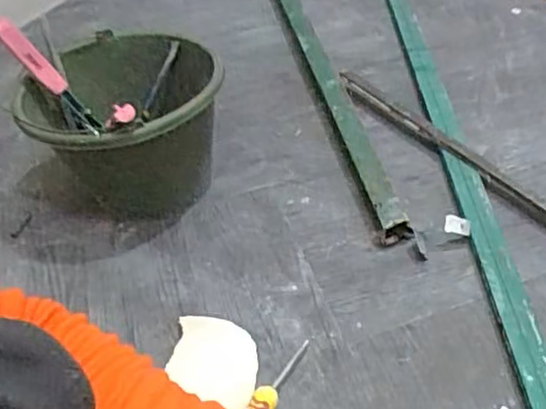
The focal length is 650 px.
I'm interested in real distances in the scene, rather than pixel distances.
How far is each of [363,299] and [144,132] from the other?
1.022 feet

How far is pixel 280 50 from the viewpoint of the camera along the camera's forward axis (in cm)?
125.3

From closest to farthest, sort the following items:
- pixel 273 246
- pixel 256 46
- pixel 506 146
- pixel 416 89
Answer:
pixel 273 246 < pixel 506 146 < pixel 416 89 < pixel 256 46

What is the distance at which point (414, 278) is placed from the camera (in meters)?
0.762

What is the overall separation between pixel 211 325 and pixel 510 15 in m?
0.870

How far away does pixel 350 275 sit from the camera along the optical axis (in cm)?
77.9

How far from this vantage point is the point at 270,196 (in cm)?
91.9

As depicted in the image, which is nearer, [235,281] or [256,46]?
[235,281]

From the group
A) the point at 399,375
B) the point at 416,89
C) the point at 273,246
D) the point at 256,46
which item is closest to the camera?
the point at 399,375

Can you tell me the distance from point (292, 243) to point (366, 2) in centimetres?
69.5

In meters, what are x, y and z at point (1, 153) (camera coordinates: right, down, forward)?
(-0.421, -0.076, 1.113)

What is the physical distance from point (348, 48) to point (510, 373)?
753mm

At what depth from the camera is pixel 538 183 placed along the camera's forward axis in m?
0.850

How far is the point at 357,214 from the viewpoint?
84.8 cm

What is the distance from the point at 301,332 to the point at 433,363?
0.152m

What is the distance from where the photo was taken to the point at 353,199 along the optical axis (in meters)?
0.875

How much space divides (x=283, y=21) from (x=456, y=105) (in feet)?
1.456

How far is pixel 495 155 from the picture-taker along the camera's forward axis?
917mm

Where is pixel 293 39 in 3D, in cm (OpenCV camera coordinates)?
(4.3, -30.2, 123.1)

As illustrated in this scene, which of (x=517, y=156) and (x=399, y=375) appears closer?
(x=399, y=375)

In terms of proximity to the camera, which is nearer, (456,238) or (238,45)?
(456,238)

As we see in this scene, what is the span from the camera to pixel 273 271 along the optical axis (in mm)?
807

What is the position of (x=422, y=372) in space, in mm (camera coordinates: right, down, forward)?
(157, 178, 655)
